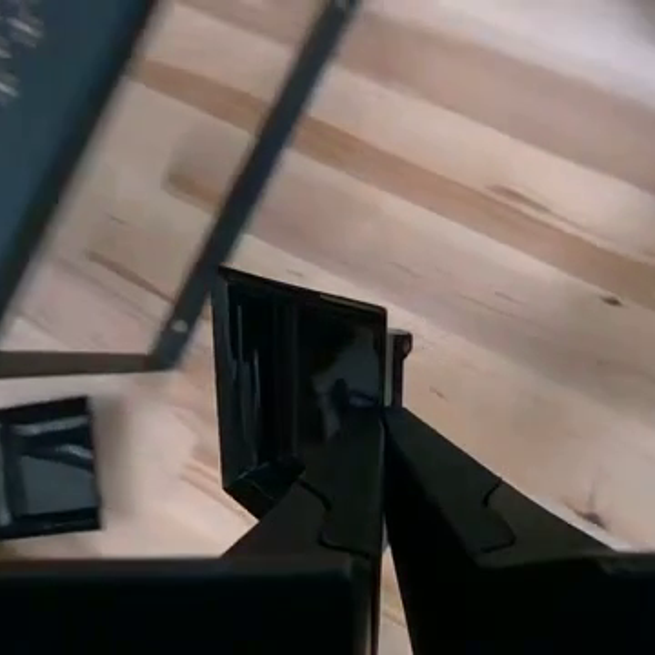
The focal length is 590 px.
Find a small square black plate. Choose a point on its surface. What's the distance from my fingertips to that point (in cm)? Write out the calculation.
Where the fingertips would meet: at (388, 427), depth: about 10.9 cm
Small square black plate: at (42, 499), depth: about 28.5 cm
Forward = object depth - fingertip depth = 28.5 - 10.9 = 17.6 cm
Right of the fingertips: about -15.1 cm
Down from the fingertips: about 6.5 cm
Straight-line distance = sqrt(forward^2 + right^2 + down^2) = sqrt(17.6^2 + (-15.1)^2 + 6.5^2) = 24.1 cm
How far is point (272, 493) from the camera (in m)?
0.133
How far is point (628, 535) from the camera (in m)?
0.236
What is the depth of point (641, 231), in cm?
24.4
